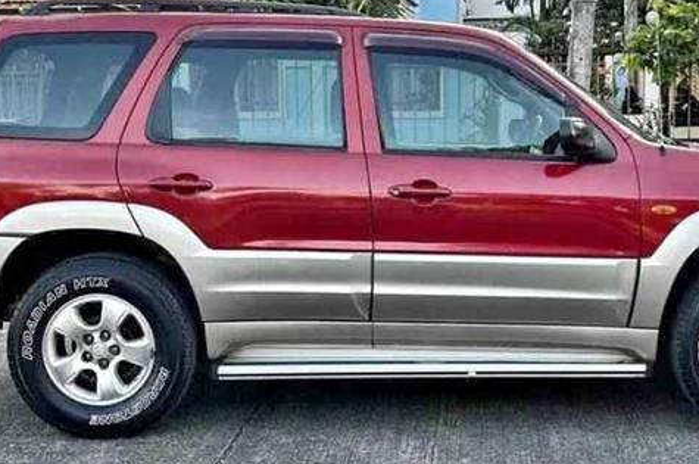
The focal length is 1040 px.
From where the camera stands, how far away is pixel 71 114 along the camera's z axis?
478 centimetres

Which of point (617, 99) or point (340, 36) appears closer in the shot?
point (340, 36)

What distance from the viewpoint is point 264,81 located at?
479 cm

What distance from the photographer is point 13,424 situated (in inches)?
200

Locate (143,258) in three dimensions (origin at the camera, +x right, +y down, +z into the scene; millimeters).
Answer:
(-937, 119, 4784)

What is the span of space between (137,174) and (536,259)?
1808 mm

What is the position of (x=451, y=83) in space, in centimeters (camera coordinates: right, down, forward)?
(47, -68, 472)

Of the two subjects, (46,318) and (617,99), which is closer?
(46,318)

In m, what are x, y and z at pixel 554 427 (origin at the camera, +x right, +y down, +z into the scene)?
(0.95, 0.91, 4.79)

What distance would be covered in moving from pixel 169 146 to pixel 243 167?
350mm

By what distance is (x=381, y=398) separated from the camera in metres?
5.32

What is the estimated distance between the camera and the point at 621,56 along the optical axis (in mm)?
10283

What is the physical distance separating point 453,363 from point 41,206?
1967 millimetres

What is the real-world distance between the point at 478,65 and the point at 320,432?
1839mm

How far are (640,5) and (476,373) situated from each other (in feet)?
57.0

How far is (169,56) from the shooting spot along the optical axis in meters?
4.78

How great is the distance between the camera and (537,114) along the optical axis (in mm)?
4661

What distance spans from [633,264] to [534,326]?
20.3 inches

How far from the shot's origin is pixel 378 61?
4756 mm

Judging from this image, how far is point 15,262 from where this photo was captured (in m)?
4.83
